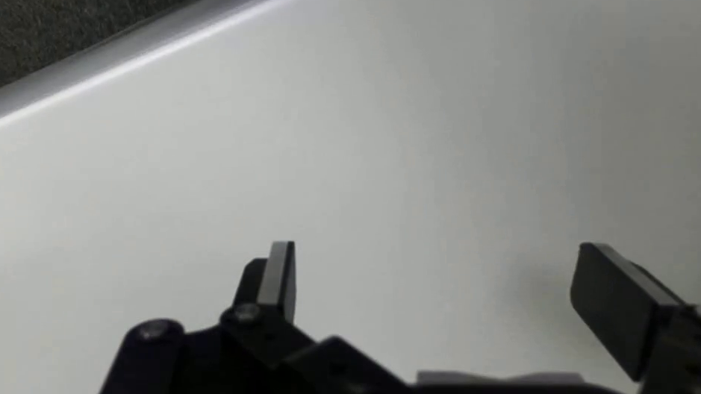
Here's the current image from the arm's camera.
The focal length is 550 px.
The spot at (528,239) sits 0.301 m from the camera.
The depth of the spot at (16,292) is 0.324 m.
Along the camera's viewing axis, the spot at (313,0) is 0.239 m out.
